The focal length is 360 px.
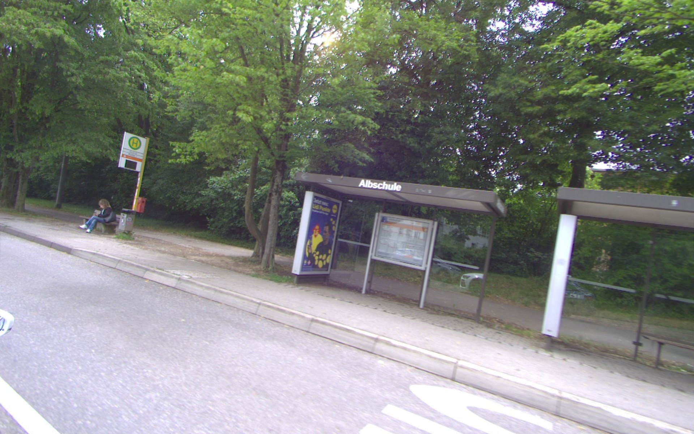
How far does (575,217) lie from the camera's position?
18.4 ft

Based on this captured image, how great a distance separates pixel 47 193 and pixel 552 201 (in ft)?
125

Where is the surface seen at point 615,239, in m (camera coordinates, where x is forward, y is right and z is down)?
(11.11, 8.32, 0.39)

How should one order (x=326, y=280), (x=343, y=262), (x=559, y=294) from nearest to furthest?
1. (x=559, y=294)
2. (x=326, y=280)
3. (x=343, y=262)

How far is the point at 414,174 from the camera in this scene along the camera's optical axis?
44.2 feet

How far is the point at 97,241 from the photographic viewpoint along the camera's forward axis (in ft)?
34.6

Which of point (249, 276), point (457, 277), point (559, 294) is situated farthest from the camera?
point (457, 277)

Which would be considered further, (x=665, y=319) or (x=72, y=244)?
(x=665, y=319)

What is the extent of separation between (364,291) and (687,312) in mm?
9660

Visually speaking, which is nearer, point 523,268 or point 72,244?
point 72,244

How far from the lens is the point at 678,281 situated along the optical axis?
997 cm

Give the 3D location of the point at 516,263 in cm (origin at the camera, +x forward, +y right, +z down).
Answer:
(1682, 792, 164)

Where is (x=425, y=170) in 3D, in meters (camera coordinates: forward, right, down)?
(12.88, 2.79, -1.94)

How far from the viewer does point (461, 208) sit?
25.6ft

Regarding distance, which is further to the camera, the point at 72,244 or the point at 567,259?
the point at 72,244

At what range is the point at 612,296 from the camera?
11838mm

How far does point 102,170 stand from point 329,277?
25490 millimetres

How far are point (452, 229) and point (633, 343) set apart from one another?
27.8 ft

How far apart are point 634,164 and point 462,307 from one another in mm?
5573

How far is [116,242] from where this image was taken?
10967 millimetres

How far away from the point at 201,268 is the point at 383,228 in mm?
4365

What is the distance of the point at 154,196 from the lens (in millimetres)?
22649

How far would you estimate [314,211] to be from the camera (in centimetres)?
831
